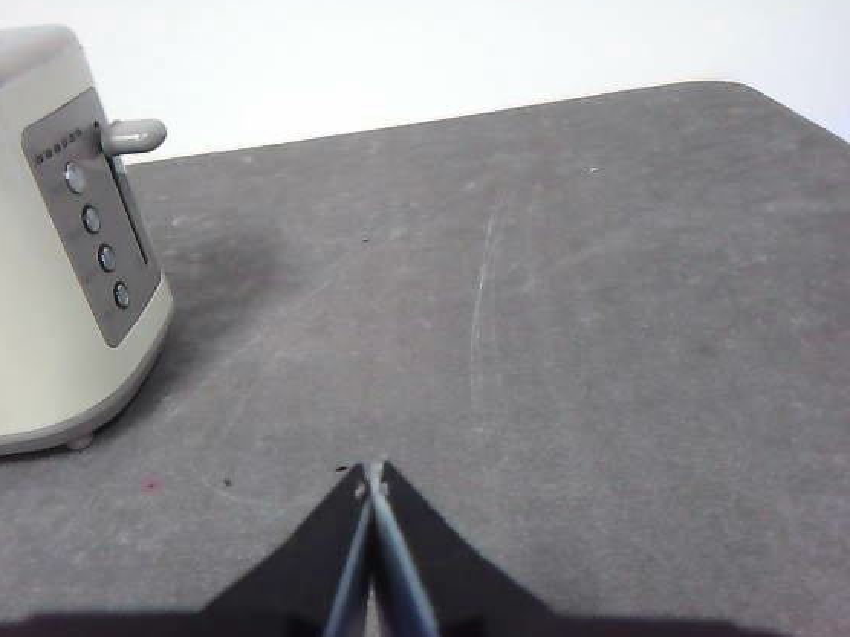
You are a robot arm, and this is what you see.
Operator: If the gripper were to line up with the toaster, would it shift left or right?
Robot: left
Operator: Depth reading at the toaster?
Robot: 30.1 centimeters
